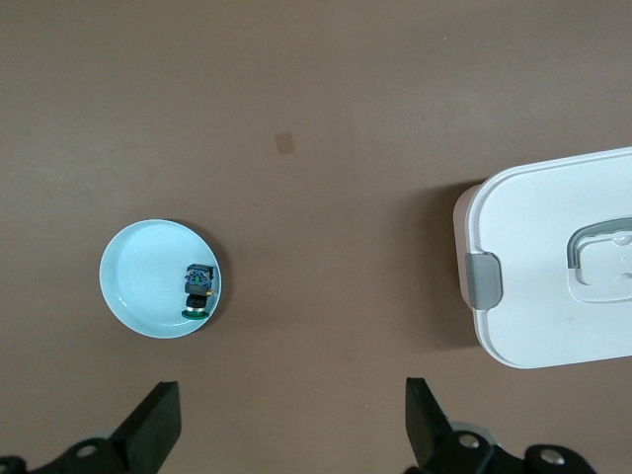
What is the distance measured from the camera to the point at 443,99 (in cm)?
53.9

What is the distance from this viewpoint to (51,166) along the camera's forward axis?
0.56 m

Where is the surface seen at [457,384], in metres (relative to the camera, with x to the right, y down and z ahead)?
(0.221, 0.229, 0.608)

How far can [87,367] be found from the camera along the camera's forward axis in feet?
2.02

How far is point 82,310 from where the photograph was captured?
601 mm

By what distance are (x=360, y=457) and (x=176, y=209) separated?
0.50 m

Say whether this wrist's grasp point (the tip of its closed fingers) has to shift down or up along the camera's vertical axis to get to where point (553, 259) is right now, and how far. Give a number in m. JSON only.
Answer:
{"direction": "up", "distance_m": 0.043}

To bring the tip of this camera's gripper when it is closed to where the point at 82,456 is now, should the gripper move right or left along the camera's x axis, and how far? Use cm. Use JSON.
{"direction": "left", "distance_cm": 5.2}

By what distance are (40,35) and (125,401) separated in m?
0.57

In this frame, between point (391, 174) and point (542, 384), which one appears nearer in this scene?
point (391, 174)

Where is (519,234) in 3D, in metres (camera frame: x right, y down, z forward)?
(0.219, -0.007, 0.415)

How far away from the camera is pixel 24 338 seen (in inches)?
24.04

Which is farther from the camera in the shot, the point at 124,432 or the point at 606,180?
the point at 606,180

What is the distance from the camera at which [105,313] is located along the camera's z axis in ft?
1.97

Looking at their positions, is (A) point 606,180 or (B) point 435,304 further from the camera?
(B) point 435,304

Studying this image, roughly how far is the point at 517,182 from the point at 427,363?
0.33 meters

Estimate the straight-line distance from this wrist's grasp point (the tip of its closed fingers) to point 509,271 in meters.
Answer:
0.34

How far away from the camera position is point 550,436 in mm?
619

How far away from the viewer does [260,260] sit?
582mm

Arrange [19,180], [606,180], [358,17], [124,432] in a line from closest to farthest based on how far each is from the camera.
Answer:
[124,432]
[606,180]
[358,17]
[19,180]

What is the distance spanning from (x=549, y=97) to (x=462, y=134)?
0.429ft

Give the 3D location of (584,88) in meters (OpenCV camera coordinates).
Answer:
(0.373, -0.215, 0.533)

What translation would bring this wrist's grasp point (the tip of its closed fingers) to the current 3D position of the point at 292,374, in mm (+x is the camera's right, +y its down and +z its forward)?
(-32, 151, 447)

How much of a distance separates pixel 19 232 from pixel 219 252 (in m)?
0.31

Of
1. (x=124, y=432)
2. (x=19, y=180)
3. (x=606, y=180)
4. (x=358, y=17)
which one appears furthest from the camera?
(x=19, y=180)

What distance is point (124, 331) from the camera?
0.60m

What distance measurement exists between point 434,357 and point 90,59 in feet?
2.22
